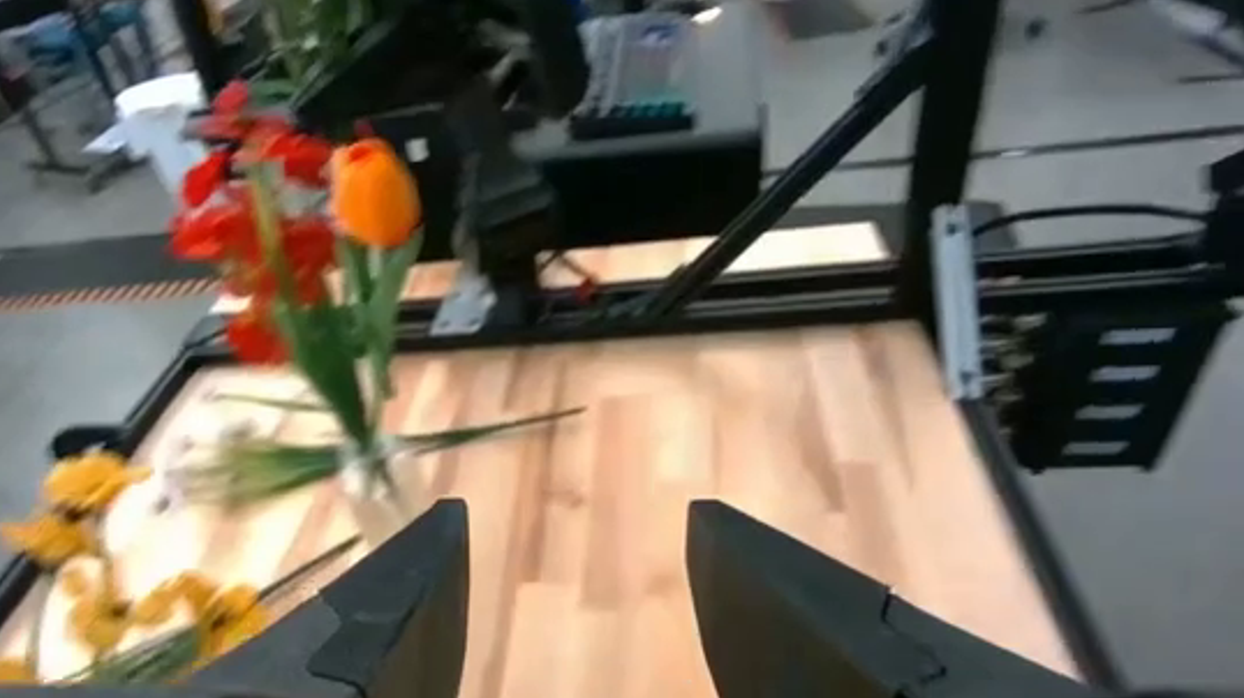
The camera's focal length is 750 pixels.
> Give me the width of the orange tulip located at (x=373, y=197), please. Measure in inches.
roughly 1.4 in
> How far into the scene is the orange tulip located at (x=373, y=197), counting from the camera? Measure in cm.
roughly 31.1 cm
